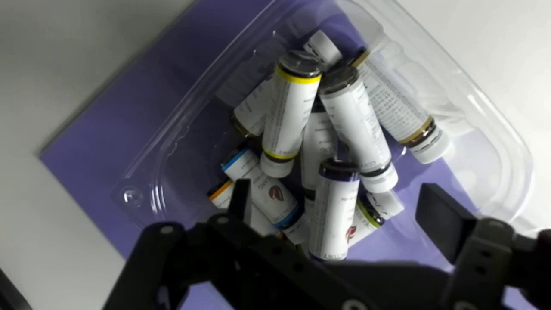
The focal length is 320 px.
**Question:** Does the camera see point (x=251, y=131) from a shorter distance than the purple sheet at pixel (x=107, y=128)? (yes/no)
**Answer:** Yes

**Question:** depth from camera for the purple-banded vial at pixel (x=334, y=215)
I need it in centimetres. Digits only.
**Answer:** 17.9

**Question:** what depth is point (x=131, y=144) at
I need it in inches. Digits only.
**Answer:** 9.6

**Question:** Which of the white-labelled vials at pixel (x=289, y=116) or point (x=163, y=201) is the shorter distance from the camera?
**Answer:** white-labelled vials at pixel (x=289, y=116)

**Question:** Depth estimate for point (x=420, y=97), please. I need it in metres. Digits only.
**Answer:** 0.196

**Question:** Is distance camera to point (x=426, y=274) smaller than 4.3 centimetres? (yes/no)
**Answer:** No

